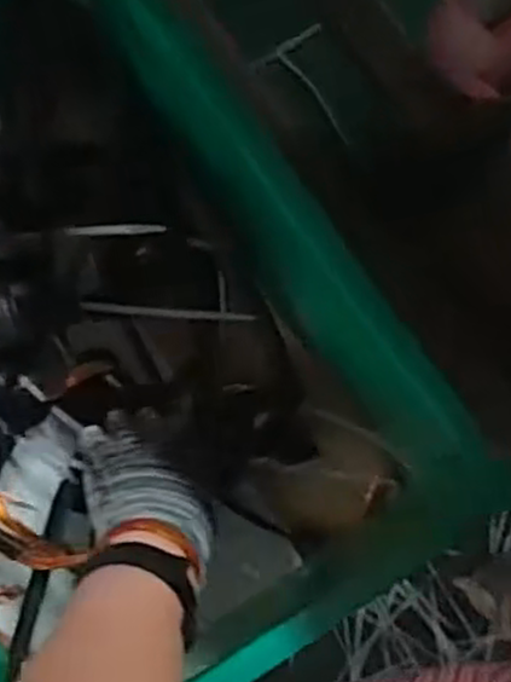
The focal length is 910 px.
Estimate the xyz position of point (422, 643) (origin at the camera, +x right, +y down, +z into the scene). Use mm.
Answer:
(156, 289, 873)

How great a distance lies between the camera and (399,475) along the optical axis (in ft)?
2.444

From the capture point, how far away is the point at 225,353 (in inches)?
28.17

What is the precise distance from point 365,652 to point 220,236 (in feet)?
1.427

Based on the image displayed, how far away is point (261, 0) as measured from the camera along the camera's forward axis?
996 mm

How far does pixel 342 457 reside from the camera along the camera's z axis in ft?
2.435

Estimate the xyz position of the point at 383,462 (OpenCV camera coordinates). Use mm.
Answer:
(99, 98, 734)

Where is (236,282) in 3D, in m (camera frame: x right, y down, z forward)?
(-0.017, -0.043, 0.706)

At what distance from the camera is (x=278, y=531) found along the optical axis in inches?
28.93

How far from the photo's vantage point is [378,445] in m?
0.719

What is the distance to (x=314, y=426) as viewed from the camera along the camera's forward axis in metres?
0.710

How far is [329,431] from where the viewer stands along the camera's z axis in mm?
712

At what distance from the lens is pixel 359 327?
734 mm
